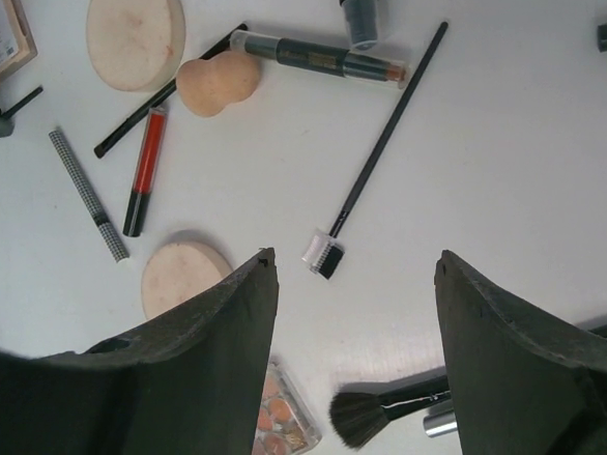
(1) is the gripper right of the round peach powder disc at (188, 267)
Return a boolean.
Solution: True
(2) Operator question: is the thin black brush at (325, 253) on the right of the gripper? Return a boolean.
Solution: False
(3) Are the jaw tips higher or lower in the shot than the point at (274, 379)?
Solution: The jaw tips are higher in the shot.
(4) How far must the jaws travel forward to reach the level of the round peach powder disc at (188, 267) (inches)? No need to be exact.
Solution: Roughly 4 in.
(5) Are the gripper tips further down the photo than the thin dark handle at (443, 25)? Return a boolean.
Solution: True.
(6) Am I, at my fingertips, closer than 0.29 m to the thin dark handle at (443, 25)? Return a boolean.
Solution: True
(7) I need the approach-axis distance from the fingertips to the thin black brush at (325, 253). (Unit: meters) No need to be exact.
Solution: 0.08 m ahead.
